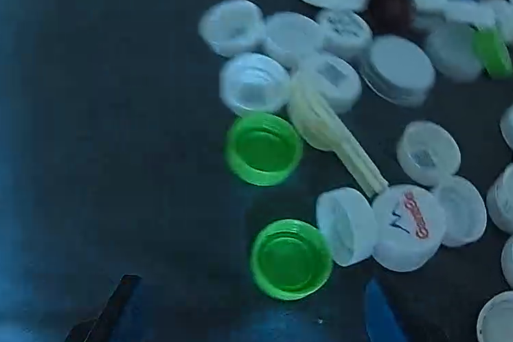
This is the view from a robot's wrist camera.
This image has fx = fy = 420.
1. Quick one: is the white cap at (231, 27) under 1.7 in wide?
yes
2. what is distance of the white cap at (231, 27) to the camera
7.1 in
